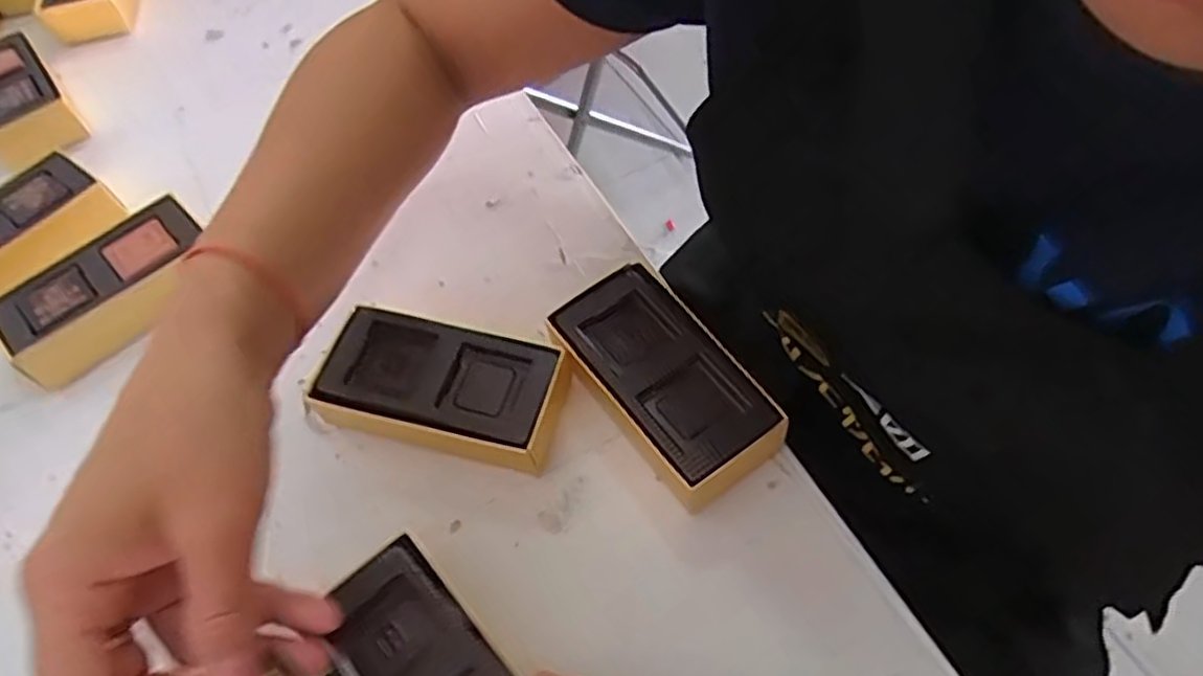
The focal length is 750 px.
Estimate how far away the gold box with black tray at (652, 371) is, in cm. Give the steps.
Opposite edges: (593, 284), (744, 476)
Actual size ≈ 11.7 cm
Apparent size = √((744 - 593)² + (476 - 284)²) = 244 px
Depth = focal length × actual size / apparent size = 750 × 11.7 / 244 = 36.0 cm
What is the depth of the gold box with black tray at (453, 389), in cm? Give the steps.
Opposite edges: (322, 357), (558, 414)
Actual size ≈ 11.8 cm
Apparent size = √((558 - 322)² + (414 - 357)²) = 243 px
Depth = focal length × actual size / apparent size = 750 × 11.8 / 243 = 36.4 cm
